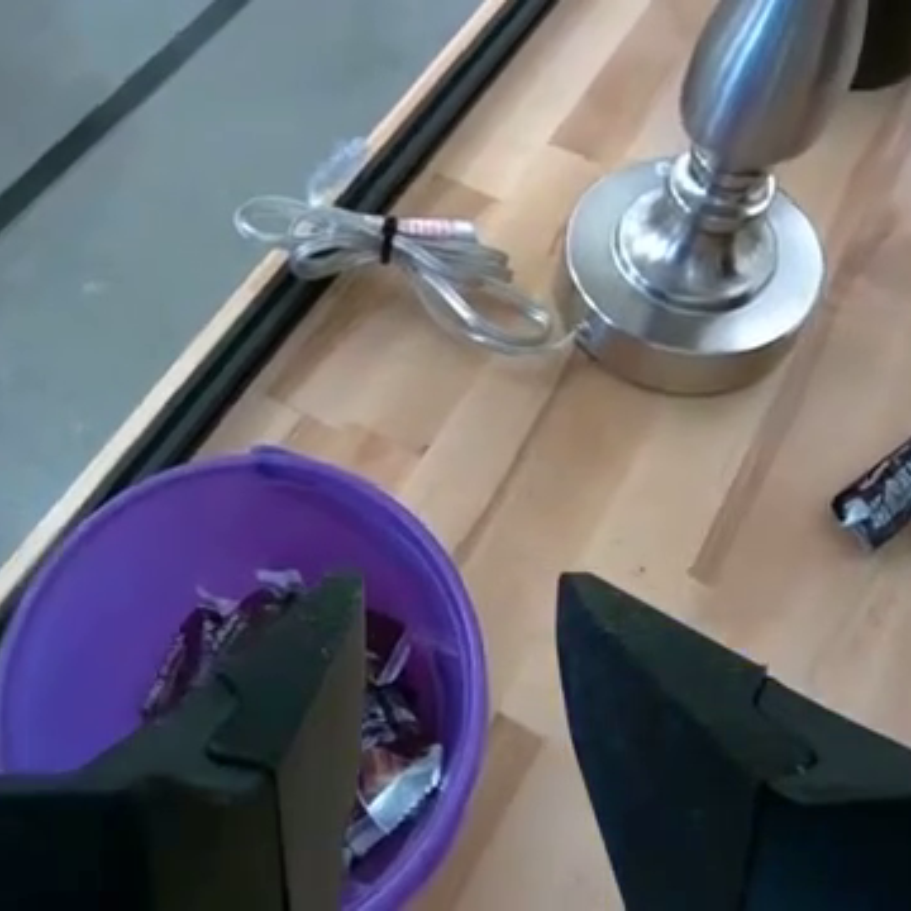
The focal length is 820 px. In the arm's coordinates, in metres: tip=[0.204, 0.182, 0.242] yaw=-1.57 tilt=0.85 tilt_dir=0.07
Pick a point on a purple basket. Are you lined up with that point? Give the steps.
Purple basket: at (234, 517)
Going straight down, the gripper lands at: (464, 765)
Offset right in the image ≈ -0.078 m
Offset up in the image ≈ 0.088 m
Image right, in the arm's axes = (cos(yaw), sin(yaw)) = (cos(-1.57), sin(-1.57)) = (0.001, -1.000)
Image up, in the arm's axes = (-sin(yaw), cos(yaw)) = (1.000, 0.001)
Move = offset right × image right + offset up × image up = -0.078 × (0.001, -1.000) + 0.088 × (1.000, 0.001) = (0.088, 0.078) m
Goal = tip + move = (0.204, 0.182) + (0.088, 0.078) = (0.292, 0.260) m
Distance to move = √(0.088² + 0.078²) = 0.118 m
Lined up (within 0.02 m)? 0.118 ≥ 0.02, so no
